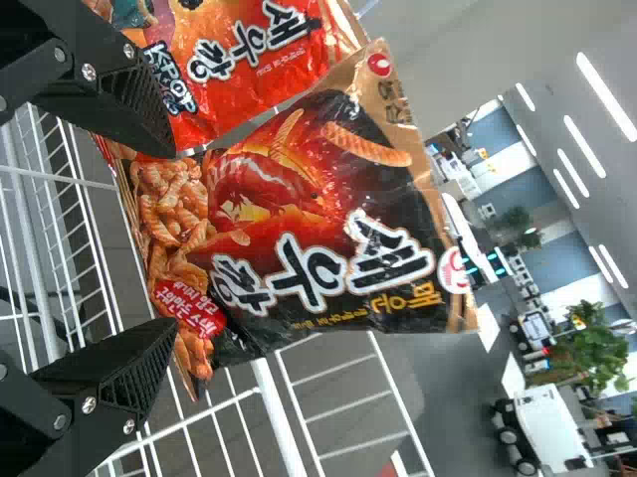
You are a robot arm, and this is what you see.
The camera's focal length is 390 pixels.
**Question:** What's the distance from my viewpoint to the point at (x=322, y=347)? Answer in a sentence.
**Answer:** The point at (x=322, y=347) sits about 745 millimetres away.

**Question:** Depth ordering question: the point at (x=160, y=243) in front of the point at (x=365, y=75) relative to the camera? True or false?
**Answer:** false

**Question:** Which one is more in the foreground, the point at (x=304, y=129) or the point at (x=356, y=44)? Tell me briefly.
**Answer:** Going with the point at (x=304, y=129).

**Question:** From where this photo was taken, how far away is the point at (x=197, y=279)? Tell me briefly.
**Answer:** Around 248 millimetres.

